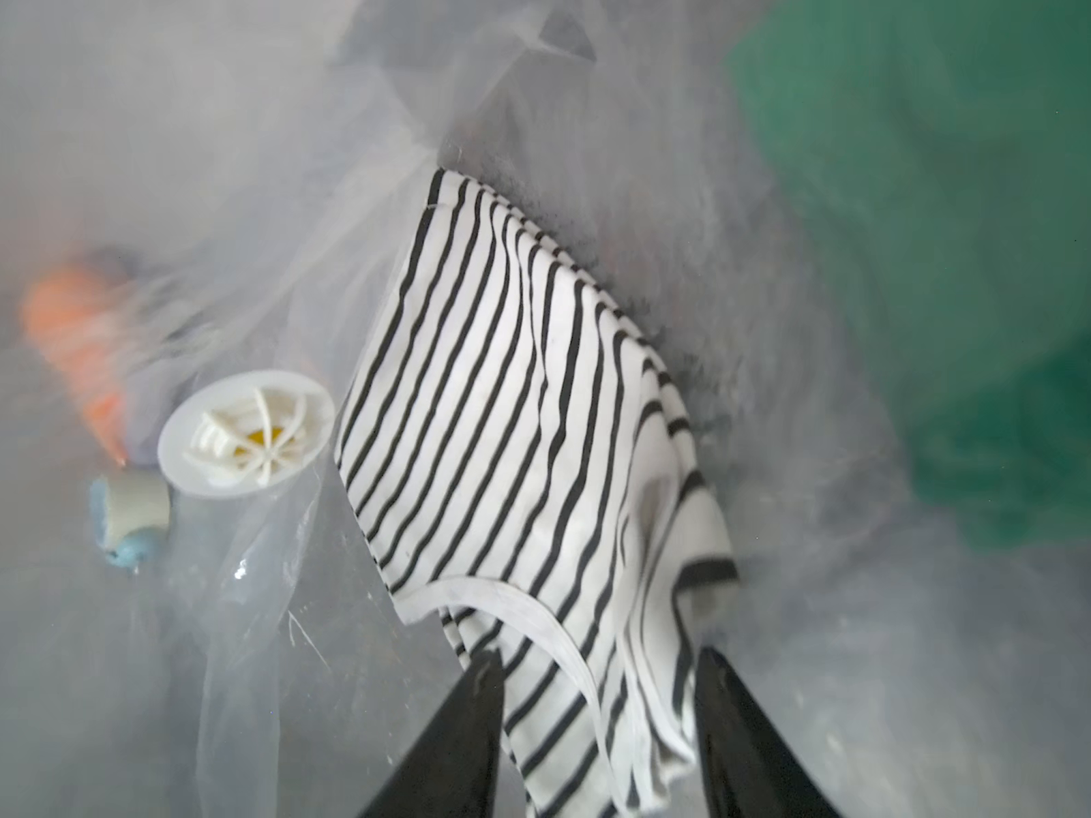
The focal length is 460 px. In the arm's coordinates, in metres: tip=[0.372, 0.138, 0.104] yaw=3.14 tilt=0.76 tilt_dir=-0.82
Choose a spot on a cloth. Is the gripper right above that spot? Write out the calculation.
Cloth: at (1026, 163)
Spot straight below the gripper: (747, 569)
Offset right in the image ≈ 0.083 m
Offset up in the image ≈ 0.119 m
Image right, in the arm's axes = (cos(yaw), sin(yaw)) = (cos(3.14), sin(3.14)) = (-1.000, 0.002)
Image up, in the arm's axes = (-sin(yaw), cos(yaw)) = (-0.002, -1.000)
Move = offset right × image right + offset up × image up = 0.083 × (-1.000, 0.002) + 0.119 × (-0.002, -1.000) = (-0.083, -0.119) m
Target = tip + move = (0.372, 0.138) + (-0.083, -0.119) = (0.289, 0.019) m
Length of the move = √((-0.083)² + (-0.119)²) = 0.145 m
Lined up (within 0.02 m)? 0.145 ≥ 0.02, so no
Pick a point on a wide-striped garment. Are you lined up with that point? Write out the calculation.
Wide-striped garment: at (535, 506)
Spot straight below the gripper: (747, 569)
Offset right in the image ≈ -0.101 m
Offset up in the image ≈ 0.015 m
Image right, in the arm's axes = (cos(yaw), sin(yaw)) = (cos(3.14), sin(3.14)) = (-1.000, 0.002)
Image up, in the arm's axes = (-sin(yaw), cos(yaw)) = (-0.002, -1.000)
Move = offset right × image right + offset up × image up = -0.101 × (-1.000, 0.002) + 0.015 × (-0.002, -1.000) = (0.101, -0.015) m
Target = tip + move = (0.372, 0.138) + (0.101, -0.015) = (0.473, 0.123) m
Length of the move = √(0.101² + (-0.015)²) = 0.102 m
Lined up (within 0.02 m)? 0.102 ≥ 0.02, so no
